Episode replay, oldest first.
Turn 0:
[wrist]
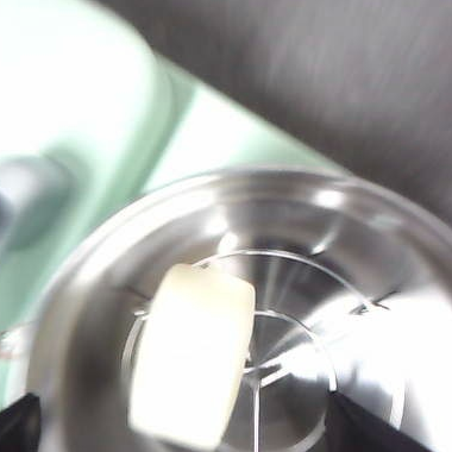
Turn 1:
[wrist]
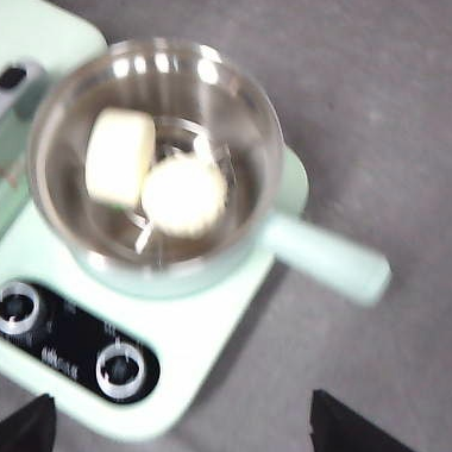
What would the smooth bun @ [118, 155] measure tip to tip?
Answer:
6.1cm
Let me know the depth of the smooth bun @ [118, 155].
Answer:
33.7cm
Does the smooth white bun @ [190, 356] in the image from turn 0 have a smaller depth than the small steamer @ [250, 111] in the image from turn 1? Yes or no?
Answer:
Yes
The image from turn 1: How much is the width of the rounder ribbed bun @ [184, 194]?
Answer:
5.4cm
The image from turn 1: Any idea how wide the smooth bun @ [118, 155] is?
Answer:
4.1cm
